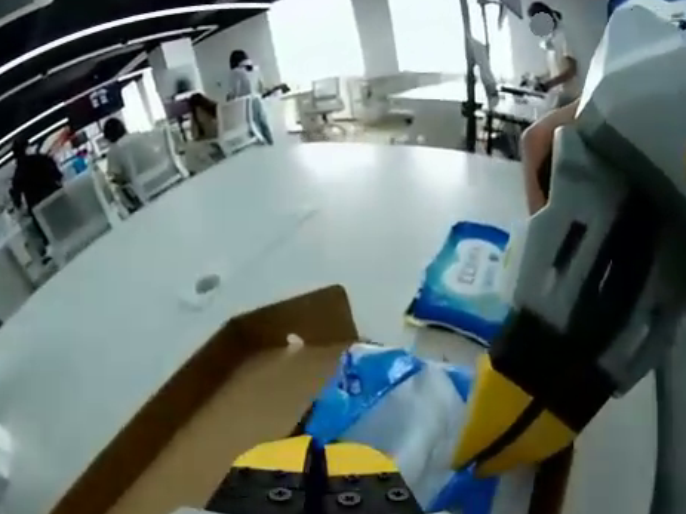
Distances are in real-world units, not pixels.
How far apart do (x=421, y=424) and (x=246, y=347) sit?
22.9cm

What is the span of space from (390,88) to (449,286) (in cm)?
454.1

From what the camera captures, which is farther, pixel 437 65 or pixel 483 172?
pixel 437 65

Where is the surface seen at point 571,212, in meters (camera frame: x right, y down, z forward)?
(0.071, -0.016, 0.078)

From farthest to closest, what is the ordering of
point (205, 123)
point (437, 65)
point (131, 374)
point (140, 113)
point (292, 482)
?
1. point (140, 113)
2. point (437, 65)
3. point (205, 123)
4. point (131, 374)
5. point (292, 482)

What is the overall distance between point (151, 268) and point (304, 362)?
434 mm

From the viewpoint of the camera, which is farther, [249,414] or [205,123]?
[205,123]

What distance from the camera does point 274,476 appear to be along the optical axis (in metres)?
0.07

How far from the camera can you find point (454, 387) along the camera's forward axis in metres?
0.12

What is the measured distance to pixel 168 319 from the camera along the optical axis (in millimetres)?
378

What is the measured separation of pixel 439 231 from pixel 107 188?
9.323ft

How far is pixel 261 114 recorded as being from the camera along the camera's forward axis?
320.5cm

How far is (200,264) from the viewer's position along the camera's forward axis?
48.0 centimetres

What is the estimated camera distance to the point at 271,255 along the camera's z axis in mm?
468

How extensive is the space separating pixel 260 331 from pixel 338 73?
5.03 m

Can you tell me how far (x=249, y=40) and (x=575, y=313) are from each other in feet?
20.13

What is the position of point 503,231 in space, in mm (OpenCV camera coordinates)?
(213, -37, 376)

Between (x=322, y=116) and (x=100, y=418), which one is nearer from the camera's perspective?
(x=100, y=418)

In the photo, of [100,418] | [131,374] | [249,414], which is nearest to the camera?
[249,414]

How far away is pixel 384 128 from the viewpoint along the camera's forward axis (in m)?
4.05

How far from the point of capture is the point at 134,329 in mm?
366

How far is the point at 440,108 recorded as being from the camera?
1.99 m

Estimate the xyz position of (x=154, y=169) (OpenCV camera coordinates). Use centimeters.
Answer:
(-150.0, -75.3, 213.1)
